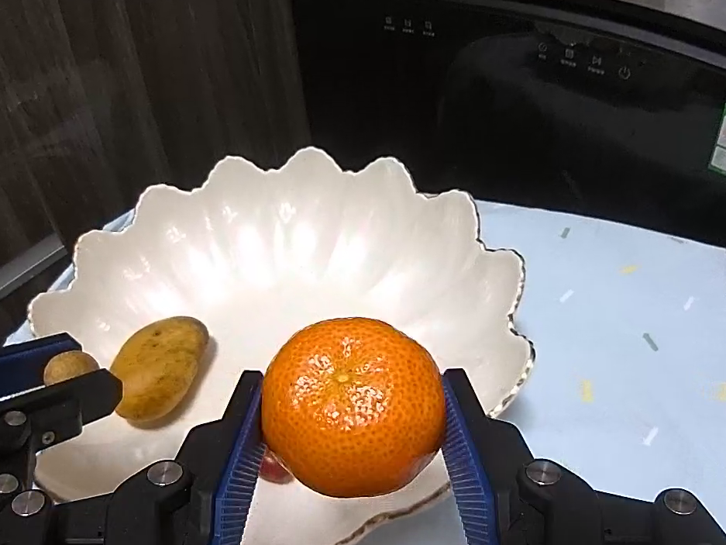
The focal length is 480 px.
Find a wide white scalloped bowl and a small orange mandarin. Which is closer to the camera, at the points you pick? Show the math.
Wide white scalloped bowl: pixel (256, 252), depth: about 33.6 cm
Small orange mandarin: pixel (351, 388), depth: about 9.5 cm
Comparison: 9.5 < 33.6
Closer: small orange mandarin
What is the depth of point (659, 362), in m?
0.25
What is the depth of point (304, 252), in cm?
33.4
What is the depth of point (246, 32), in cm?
59.8
